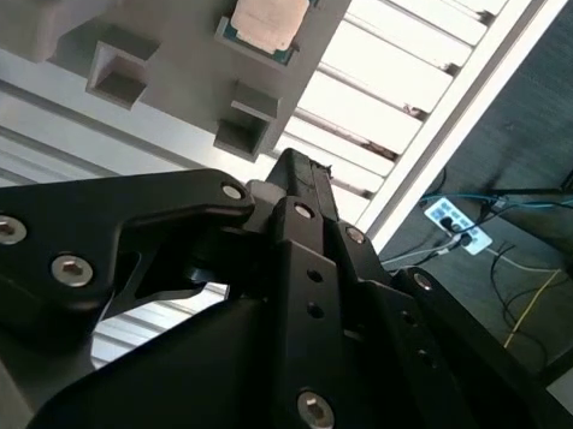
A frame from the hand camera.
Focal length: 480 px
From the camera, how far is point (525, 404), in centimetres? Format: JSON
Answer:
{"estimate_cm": 9.2}
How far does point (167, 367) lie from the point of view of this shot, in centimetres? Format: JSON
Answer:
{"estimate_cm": 6.8}
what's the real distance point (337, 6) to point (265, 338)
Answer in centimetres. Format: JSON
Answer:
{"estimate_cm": 29.2}
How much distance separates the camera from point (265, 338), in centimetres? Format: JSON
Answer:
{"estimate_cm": 7.9}
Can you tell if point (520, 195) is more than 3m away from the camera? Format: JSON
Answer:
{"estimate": false}
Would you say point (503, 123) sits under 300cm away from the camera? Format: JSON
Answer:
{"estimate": true}
